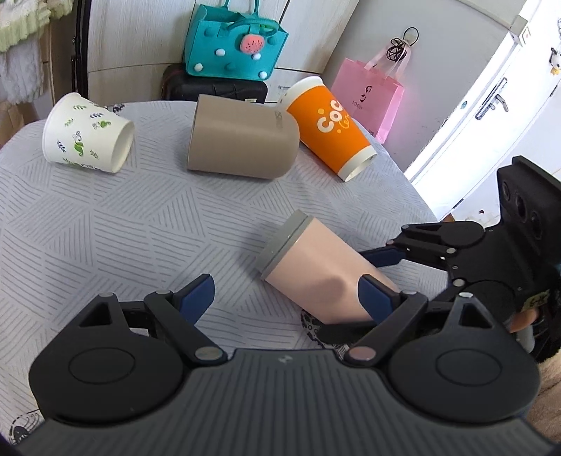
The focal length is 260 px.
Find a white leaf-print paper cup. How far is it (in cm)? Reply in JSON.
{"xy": [84, 135], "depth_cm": 17.1}
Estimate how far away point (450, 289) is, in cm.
13.9
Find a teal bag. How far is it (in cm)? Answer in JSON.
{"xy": [227, 43], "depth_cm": 62.9}
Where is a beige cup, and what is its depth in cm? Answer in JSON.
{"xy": [306, 262], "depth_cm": 17.1}
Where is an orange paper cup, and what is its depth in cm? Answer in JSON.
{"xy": [328, 130], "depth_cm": 31.0}
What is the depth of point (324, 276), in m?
0.172
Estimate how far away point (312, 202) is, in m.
0.288
